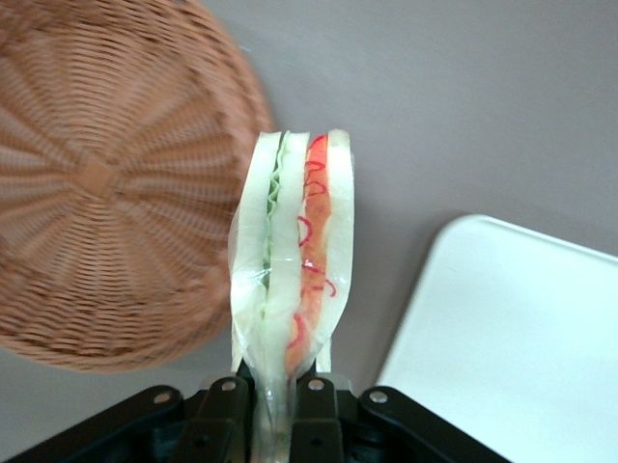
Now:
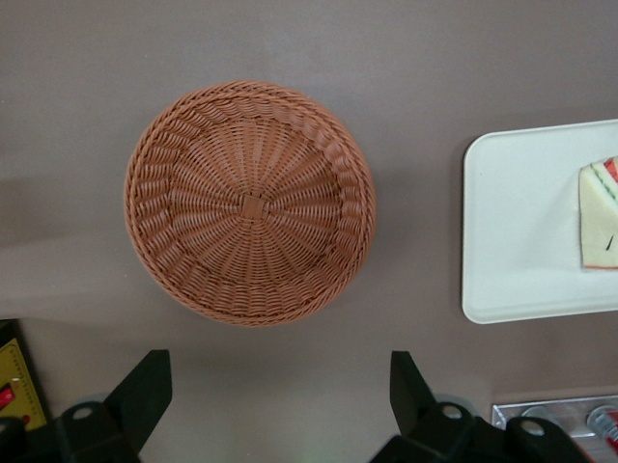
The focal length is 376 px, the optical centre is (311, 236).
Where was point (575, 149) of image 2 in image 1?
[591, 290]
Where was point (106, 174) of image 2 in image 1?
out of view
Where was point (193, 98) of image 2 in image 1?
out of view
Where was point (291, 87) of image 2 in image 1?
[225, 21]
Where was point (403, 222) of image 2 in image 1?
hidden
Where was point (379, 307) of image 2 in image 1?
hidden
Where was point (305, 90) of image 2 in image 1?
[245, 36]
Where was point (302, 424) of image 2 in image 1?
out of view
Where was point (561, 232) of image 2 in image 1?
[527, 396]
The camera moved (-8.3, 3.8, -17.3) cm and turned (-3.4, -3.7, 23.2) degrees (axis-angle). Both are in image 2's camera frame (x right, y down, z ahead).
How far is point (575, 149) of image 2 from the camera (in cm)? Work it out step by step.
Same point in image 1: (591, 290)
Lens distortion: small
With the camera's turn undone = (591, 290) rotated by (3.4, 3.7, -23.2) degrees = (625, 145)
Disparity in x = 625 − 575 = 50 px
Pixels from centre = 625 − 311 = 314 px
Depth = (focal length × move right − pixels from centre × move ahead) ÷ disparity = (376 × (-8.3) − 314 × (-17.3)) ÷ 50 = (-3120.8 − (-5432.2)) ÷ 50 = 2311.4 ÷ 50 = 46.2 cm
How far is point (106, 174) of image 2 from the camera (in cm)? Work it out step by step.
Same point in image 1: out of view, so can't triangulate
Estimated depth ≈ 47.4 cm
